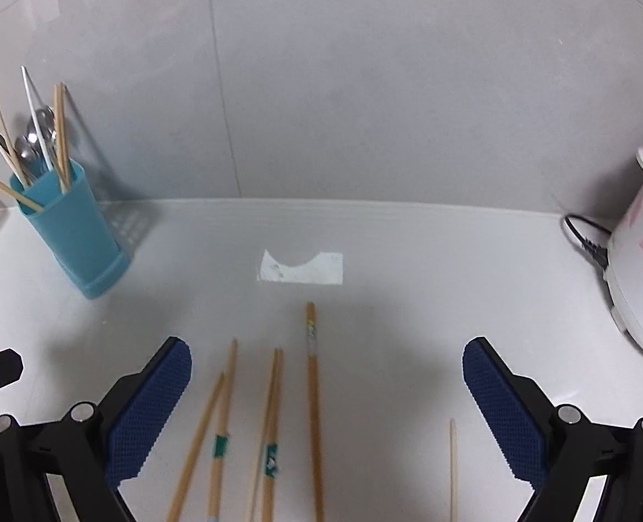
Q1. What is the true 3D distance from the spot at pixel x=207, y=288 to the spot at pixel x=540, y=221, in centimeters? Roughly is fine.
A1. Approximately 44 cm

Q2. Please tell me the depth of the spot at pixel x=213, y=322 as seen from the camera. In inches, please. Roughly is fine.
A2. Approximately 12 in

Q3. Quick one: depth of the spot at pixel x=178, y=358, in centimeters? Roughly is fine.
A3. Approximately 10 cm

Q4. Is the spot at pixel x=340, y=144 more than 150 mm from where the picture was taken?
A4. Yes

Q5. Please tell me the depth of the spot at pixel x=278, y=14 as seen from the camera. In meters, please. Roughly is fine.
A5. Approximately 0.25 m

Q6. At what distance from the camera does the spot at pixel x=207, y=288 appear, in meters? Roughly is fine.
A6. Approximately 0.34 m

